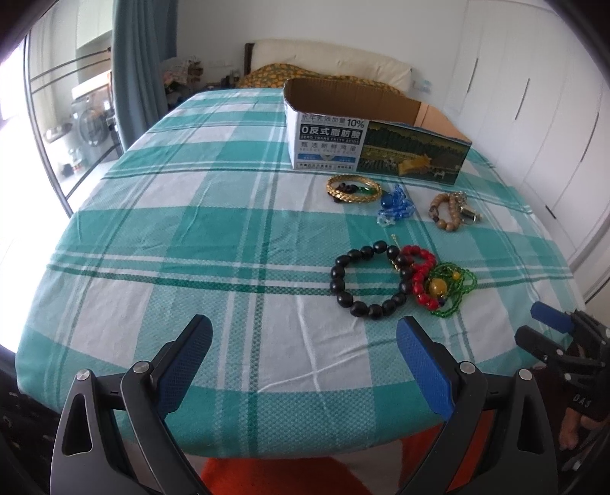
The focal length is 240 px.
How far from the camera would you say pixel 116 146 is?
1.289 m

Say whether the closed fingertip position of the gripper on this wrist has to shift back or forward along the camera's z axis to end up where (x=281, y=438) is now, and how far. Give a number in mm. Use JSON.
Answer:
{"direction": "back", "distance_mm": 23}

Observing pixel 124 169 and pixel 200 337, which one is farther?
pixel 124 169

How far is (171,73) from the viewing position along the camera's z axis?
1394 mm

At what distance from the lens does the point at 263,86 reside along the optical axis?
5.276 ft

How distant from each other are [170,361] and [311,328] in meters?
0.105

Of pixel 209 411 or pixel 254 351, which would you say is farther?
pixel 254 351

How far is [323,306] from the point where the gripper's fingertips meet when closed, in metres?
0.043

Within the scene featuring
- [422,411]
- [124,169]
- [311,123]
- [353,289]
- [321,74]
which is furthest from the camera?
[321,74]

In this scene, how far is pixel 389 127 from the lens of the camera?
9.70 inches

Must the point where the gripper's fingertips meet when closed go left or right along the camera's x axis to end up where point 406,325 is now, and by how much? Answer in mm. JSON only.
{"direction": "right", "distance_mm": 49}

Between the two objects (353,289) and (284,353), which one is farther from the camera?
(353,289)

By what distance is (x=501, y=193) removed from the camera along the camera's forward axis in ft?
1.167

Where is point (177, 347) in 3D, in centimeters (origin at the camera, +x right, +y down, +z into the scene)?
(-4.9, 3.8, 7.8)

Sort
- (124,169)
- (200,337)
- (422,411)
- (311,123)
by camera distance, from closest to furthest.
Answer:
(200,337), (422,411), (311,123), (124,169)

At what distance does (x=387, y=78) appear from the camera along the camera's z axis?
181.2cm

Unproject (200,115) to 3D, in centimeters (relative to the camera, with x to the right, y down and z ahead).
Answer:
(-22.8, -30.4, 42.6)

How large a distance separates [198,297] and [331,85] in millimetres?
414

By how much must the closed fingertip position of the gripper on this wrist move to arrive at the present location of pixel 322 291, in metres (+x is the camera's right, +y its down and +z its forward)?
(0.015, -0.005, 0.049)

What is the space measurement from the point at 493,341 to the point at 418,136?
256mm

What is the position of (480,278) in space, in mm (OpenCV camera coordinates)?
(194, 29, 202)

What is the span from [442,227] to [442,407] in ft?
0.778

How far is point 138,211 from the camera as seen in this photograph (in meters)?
0.217

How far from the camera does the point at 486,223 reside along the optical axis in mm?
272

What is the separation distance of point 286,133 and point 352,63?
2.170 m

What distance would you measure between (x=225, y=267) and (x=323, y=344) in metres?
0.097

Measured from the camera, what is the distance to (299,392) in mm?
128
